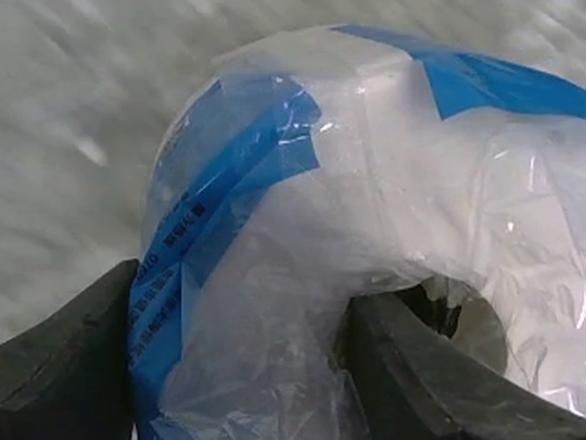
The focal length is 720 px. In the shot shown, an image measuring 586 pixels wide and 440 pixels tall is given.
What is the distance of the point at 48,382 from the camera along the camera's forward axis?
8.6cm

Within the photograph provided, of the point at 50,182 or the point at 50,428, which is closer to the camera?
the point at 50,428

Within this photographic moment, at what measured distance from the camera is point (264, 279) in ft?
0.396

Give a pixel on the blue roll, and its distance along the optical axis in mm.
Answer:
(475,288), 127 mm

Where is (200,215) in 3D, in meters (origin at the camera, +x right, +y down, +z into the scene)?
(-0.015, -0.001, 0.118)

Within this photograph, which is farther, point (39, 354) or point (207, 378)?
point (207, 378)

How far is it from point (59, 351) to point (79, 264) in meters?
0.135

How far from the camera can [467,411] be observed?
7.6 centimetres

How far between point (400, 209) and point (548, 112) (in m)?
0.038

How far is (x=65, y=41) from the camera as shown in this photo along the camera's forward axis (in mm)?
200

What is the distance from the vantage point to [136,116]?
21.6 centimetres

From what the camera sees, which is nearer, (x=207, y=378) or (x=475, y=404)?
(x=475, y=404)

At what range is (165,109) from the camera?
8.61 inches

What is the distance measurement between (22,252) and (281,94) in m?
0.127

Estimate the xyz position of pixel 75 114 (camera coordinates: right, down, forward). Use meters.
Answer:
(-0.064, -0.031, 0.209)

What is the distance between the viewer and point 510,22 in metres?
0.256

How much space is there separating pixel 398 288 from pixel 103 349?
0.050 m

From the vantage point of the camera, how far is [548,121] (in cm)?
13.6
